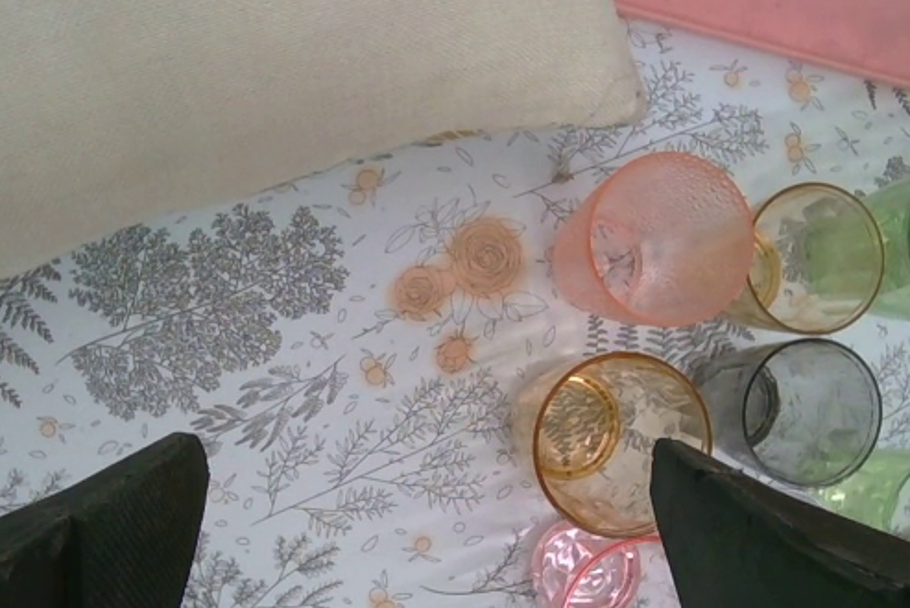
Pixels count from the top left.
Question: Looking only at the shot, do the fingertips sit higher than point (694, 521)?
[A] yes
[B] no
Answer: A

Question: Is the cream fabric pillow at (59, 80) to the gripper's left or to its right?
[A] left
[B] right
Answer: A

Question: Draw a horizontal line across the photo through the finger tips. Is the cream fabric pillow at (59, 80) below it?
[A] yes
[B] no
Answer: B

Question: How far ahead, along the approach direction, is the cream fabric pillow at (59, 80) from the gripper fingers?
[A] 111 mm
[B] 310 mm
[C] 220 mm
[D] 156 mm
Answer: D

